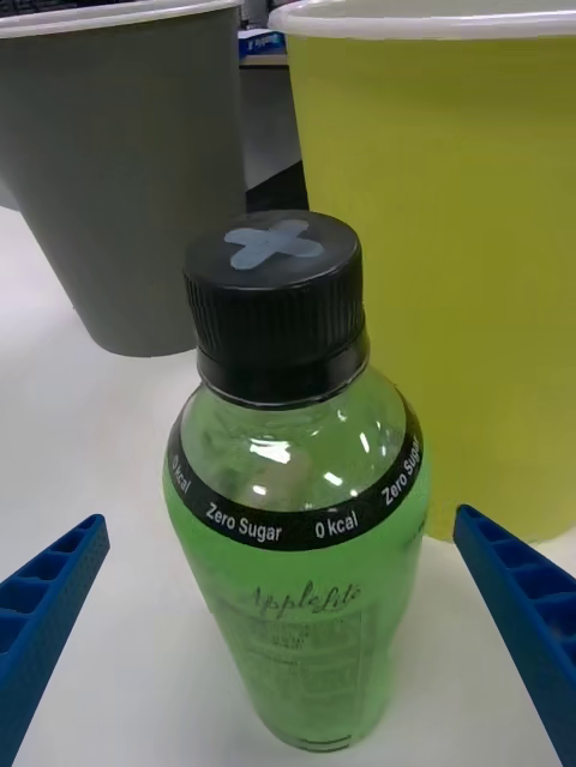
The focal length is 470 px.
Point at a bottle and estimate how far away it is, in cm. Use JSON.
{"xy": [300, 499], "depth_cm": 8.5}
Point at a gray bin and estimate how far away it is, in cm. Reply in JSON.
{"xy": [113, 145], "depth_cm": 27.8}
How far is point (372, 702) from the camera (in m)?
0.163
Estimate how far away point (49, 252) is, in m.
0.354
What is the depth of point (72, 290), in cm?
37.7
